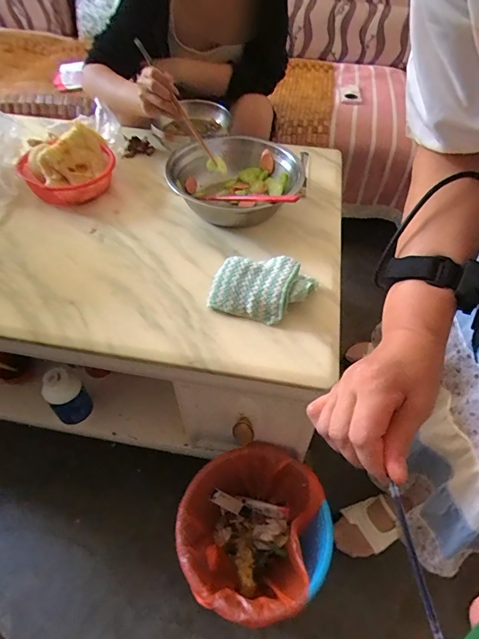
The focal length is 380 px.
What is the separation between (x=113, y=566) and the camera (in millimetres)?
840

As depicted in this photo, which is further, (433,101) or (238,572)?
(238,572)

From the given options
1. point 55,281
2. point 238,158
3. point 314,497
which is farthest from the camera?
point 238,158

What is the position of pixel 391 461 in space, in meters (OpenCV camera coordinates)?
(0.106, 0.098, 0.265)

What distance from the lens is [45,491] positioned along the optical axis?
88.0cm

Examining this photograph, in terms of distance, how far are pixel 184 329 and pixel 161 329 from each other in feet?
0.106

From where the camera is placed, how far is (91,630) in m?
0.752

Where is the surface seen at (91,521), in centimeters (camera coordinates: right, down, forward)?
(-34.0, 46.4, 88.0)

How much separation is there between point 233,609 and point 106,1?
2400 mm

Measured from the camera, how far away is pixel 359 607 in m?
0.777

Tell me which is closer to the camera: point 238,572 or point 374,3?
point 238,572

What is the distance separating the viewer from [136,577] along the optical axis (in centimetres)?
82.6

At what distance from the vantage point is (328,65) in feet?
5.016

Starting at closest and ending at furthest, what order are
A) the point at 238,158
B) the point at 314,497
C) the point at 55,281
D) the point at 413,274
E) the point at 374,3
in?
1. the point at 413,274
2. the point at 55,281
3. the point at 314,497
4. the point at 238,158
5. the point at 374,3

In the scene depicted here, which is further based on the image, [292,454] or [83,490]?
[83,490]

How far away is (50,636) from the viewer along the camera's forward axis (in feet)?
2.440

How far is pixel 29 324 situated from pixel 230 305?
0.290 metres

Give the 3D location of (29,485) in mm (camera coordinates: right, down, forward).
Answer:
(-481, 382, 876)

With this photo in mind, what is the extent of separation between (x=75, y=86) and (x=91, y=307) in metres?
1.091

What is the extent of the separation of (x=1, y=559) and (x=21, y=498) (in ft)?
0.392

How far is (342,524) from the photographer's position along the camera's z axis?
2.787 ft

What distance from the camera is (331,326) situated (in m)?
0.557

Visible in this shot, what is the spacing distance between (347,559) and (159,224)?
2.617ft
